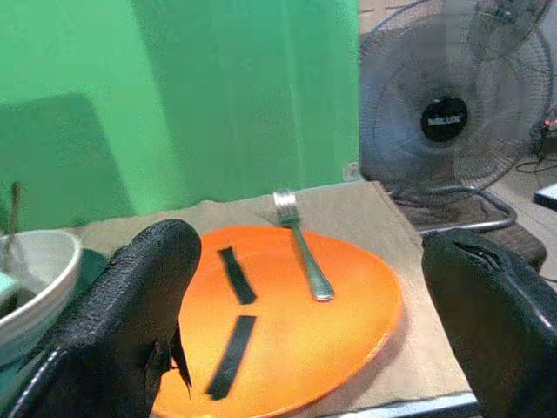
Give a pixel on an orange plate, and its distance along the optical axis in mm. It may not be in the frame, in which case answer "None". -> [288, 326], 275 mm
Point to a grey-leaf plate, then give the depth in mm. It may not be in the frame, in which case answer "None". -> None
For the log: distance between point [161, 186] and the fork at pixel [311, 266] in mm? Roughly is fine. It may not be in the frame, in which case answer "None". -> 255 mm
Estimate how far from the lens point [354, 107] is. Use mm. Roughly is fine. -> 454 mm
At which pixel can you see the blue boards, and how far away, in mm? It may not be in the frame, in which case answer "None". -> None
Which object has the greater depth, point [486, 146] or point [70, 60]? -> Point [486, 146]
